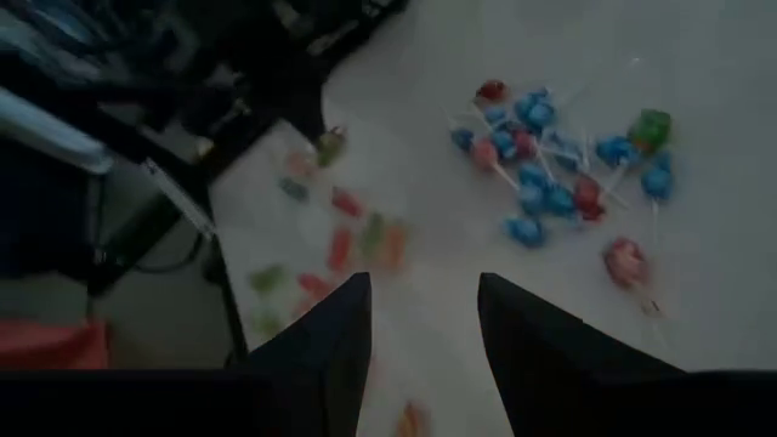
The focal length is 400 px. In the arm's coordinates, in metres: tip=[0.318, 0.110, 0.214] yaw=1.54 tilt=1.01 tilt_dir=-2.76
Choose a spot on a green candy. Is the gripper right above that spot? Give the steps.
Green candy: at (651, 128)
Going straight down, the gripper lands at: (576, 383)
Gap right in the image ≈ 0.098 m
Gap up in the image ≈ 0.180 m
Image right, in the arm's axes = (cos(yaw), sin(yaw)) = (cos(1.54), sin(1.54)) = (0.031, 1.000)
Image up, in the arm's axes = (-sin(yaw), cos(yaw)) = (-1.000, 0.031)
Move = gap right × image right + gap up × image up = 0.098 × (0.031, 1.000) + 0.180 × (-1.000, 0.031) = (-0.177, 0.104) m
Goal = tip + move = (0.318, 0.110) + (-0.177, 0.104) = (0.141, 0.214) m
Length of the move = √((-0.177)² + 0.104²) = 0.205 m
Lined up (within 0.02 m)? 0.205 ≥ 0.02, so no
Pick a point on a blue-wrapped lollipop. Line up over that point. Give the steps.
Blue-wrapped lollipop: at (525, 230)
Going straight down, the gripper lands at: (576, 383)
Gap right in the image ≈ -0.013 m
Gap up in the image ≈ 0.121 m
Image right, in the arm's axes = (cos(yaw), sin(yaw)) = (cos(1.54), sin(1.54)) = (0.031, 1.000)
Image up, in the arm's axes = (-sin(yaw), cos(yaw)) = (-1.000, 0.031)
Move = gap right × image right + gap up × image up = -0.013 × (0.031, 1.000) + 0.121 × (-1.000, 0.031) = (-0.121, -0.009) m
Goal = tip + move = (0.318, 0.110) + (-0.121, -0.009) = (0.197, 0.101) m
Length of the move = √((-0.121)² + (-0.009)²) = 0.121 m
Lined up before moving (within 0.02 m)? 0.121 ≥ 0.02, so no
